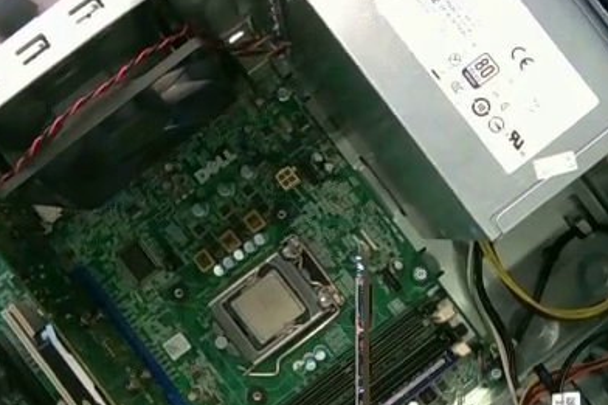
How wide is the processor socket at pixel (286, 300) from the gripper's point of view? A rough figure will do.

About 7 centimeters.

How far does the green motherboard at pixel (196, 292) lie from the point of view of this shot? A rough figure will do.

It's 36 centimeters away.

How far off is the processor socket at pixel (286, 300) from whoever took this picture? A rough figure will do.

I'd estimate 35 centimeters.

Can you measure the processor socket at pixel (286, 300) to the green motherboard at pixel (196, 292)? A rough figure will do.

It's about 5 centimeters.

